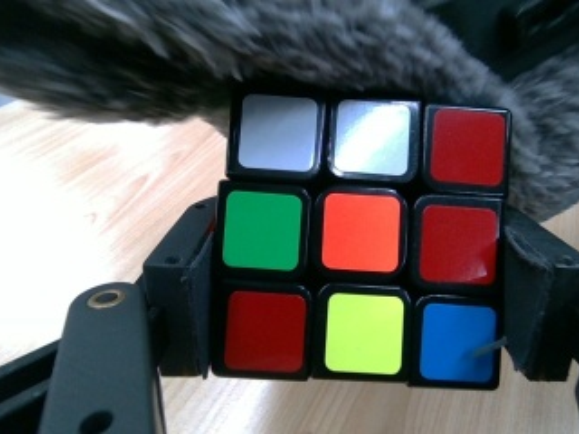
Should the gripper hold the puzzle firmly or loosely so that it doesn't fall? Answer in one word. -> Firmly
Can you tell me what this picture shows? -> A black robot gripper holds a colourful puzzle cube above a light wooden surface, with something grey and furry behind it.
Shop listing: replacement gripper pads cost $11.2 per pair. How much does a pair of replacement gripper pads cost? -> $11.2 per pair
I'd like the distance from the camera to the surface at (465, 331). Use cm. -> 8.3
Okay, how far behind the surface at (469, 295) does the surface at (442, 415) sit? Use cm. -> 7.5
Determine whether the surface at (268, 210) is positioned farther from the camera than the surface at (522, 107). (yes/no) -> no
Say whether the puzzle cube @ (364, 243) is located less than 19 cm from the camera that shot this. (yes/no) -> yes
